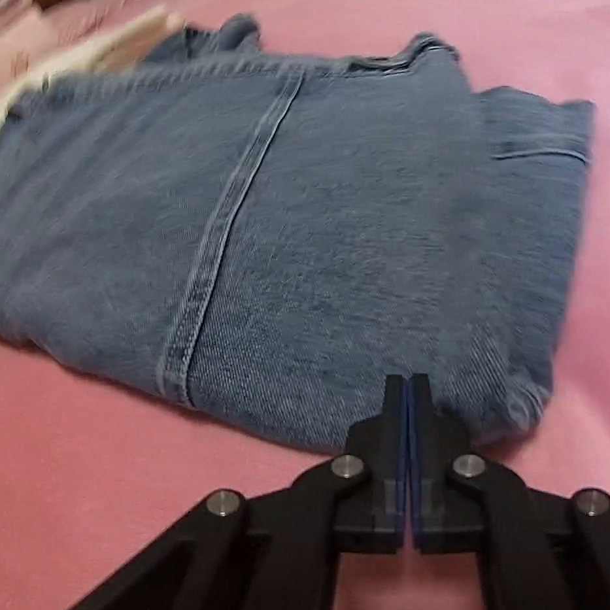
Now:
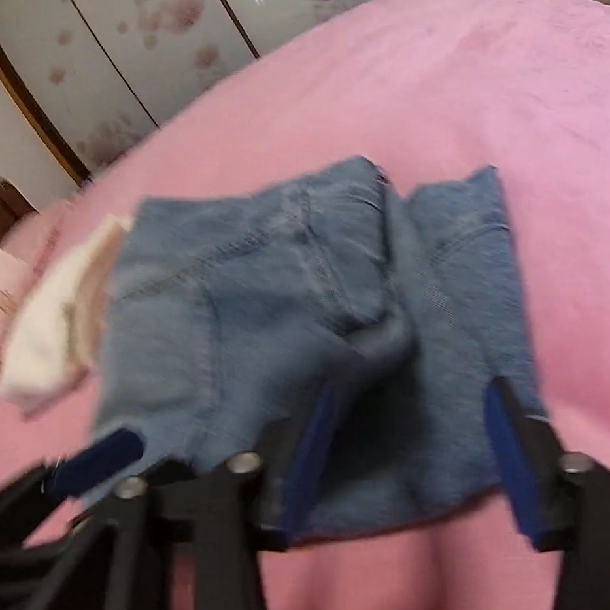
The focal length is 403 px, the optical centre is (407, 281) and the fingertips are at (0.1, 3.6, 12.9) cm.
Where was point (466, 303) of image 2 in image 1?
[513, 218]
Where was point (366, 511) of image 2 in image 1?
[303, 418]
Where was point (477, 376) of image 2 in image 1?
[493, 299]
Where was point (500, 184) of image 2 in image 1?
[593, 127]
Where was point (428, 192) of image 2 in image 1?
[515, 96]
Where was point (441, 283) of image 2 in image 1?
[492, 184]
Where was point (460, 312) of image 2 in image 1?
[502, 223]
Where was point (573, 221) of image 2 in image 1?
out of view
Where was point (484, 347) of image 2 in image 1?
[514, 273]
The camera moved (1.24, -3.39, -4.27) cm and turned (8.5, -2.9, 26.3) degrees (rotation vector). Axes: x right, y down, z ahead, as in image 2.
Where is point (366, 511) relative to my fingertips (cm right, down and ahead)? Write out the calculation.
In image 1: (303, 418)
Lens distortion: too large to triangulate
Depth by eye ~ 15.5 cm
Right of the camera ~ -1.8 cm
Down from the camera ~ 10.1 cm
From the fingertips = (right, down, depth) - fingertips = (-1.8, 10.1, 15.5) - (0.1, 3.6, 12.9) = (-1.9, 6.5, 2.6) cm
If I closed now, would that point be between the fingertips? no
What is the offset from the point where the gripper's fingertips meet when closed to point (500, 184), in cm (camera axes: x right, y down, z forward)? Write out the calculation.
In image 1: (593, 127)
Lens distortion: too large to triangulate
Depth by eye ~ 25.2 cm
Right of the camera ~ 6.1 cm
Down from the camera ~ -6.3 cm
From the fingertips = (right, down, depth) - fingertips = (6.1, -6.3, 25.2) - (0.1, 3.6, 12.9) = (6.0, -9.9, 12.3) cm
If I closed now, would that point be between the fingertips? no
